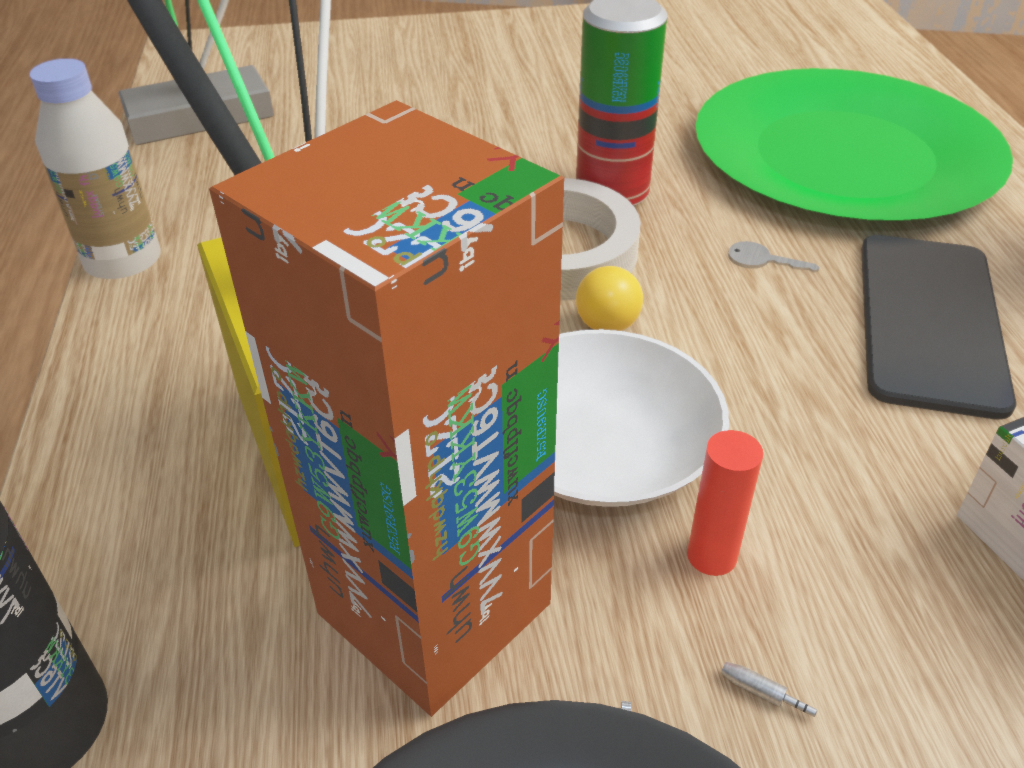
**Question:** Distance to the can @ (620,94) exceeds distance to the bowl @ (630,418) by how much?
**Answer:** 9.4 centimetres

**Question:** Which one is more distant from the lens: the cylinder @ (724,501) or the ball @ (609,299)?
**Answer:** the ball

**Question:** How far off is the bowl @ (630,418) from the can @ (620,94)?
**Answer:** 22.4 centimetres

